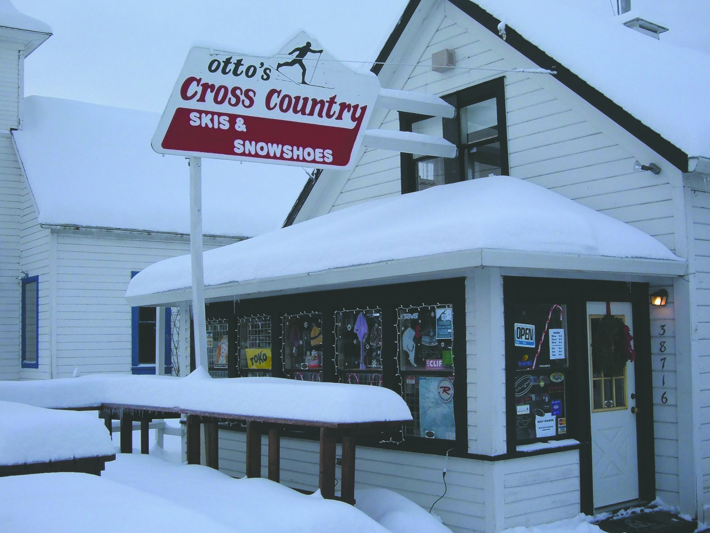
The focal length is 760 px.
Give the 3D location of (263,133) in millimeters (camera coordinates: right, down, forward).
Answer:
(-1001, -1452, 8309)

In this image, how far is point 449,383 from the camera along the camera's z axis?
24.6 feet

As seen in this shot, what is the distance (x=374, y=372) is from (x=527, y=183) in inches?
110

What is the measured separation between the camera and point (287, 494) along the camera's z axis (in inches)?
237

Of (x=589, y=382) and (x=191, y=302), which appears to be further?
(x=191, y=302)

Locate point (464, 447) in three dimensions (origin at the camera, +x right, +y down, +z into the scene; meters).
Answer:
(1.02, 1.69, 7.09)

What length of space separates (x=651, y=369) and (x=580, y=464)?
1.45 m

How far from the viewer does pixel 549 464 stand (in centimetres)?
719

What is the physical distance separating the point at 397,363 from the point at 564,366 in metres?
1.72

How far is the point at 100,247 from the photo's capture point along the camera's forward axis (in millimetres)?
16040

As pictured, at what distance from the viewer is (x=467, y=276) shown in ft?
23.7

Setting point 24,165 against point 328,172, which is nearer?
point 328,172

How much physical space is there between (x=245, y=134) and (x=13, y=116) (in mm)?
11107

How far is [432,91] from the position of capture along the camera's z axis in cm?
1067

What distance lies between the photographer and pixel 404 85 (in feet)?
37.1

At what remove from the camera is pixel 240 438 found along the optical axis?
10.9 m

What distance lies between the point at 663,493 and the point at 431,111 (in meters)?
5.35

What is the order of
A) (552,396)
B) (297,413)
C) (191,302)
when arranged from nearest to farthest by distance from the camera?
(297,413) < (552,396) < (191,302)

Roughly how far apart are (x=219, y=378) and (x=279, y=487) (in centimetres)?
418

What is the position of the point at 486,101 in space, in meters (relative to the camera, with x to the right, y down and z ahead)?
(1.73, -2.17, 10.02)

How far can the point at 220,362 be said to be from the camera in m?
11.4

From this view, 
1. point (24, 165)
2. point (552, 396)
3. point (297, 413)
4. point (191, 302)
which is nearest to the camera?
point (297, 413)

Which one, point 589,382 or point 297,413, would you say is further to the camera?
point 589,382
